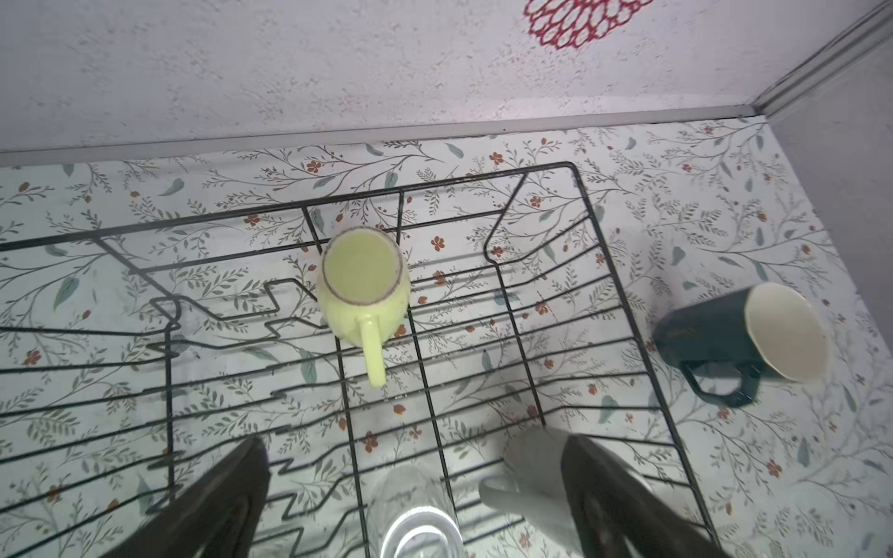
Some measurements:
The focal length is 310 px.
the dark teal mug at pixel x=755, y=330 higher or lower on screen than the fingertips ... higher
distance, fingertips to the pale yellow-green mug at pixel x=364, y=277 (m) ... 0.139
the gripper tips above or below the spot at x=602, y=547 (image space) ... above
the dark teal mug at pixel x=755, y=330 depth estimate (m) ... 0.279
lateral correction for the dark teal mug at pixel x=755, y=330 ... right
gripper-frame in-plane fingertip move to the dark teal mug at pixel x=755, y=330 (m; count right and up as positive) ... 0.302, -0.077
